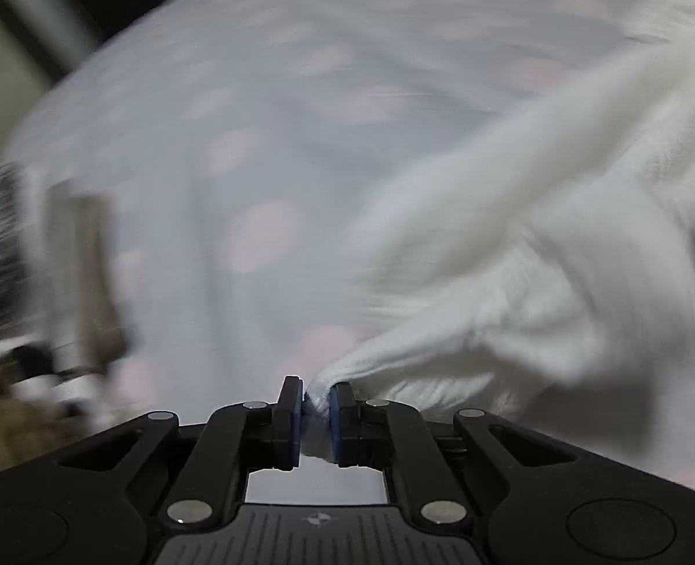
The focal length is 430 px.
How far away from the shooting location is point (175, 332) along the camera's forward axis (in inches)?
13.08

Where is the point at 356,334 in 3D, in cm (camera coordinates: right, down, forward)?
(0.6, 3.4, 28.0)

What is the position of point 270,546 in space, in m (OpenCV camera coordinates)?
(-0.010, 0.038, 0.053)

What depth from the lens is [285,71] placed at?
0.504 metres

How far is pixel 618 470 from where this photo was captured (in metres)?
0.065

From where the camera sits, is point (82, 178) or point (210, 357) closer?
point (210, 357)

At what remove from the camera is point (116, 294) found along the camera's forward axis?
1.258 ft

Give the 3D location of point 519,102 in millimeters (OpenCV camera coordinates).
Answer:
(157, -162, 347)

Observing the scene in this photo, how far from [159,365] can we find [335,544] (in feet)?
1.003

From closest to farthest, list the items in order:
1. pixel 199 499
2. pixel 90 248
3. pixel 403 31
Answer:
pixel 199 499
pixel 90 248
pixel 403 31

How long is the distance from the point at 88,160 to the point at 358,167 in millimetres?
499

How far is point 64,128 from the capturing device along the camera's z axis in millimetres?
771

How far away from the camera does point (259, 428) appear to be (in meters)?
0.097

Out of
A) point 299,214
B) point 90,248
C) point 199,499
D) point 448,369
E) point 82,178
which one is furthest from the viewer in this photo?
point 82,178

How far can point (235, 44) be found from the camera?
61.8cm

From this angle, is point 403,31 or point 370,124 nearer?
point 370,124

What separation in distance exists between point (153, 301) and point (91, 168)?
360 millimetres

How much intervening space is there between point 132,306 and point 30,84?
6.459 ft

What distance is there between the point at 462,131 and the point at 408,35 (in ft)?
0.678

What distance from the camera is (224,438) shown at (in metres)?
0.082

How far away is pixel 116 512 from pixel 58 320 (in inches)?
12.68

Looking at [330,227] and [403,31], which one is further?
[403,31]

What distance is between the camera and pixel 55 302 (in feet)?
1.016
